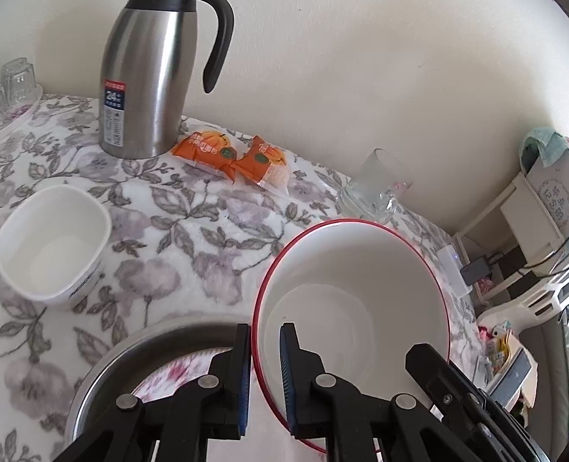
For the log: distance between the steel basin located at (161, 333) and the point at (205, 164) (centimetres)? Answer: 24.1
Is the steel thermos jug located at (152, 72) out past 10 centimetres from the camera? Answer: Yes.
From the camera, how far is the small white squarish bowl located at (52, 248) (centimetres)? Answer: 19.5
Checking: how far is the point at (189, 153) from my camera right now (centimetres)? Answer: 32.2
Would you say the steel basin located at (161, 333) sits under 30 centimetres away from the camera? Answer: Yes.
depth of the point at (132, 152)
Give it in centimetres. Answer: 30.7
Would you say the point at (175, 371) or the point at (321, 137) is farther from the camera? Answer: point at (321, 137)
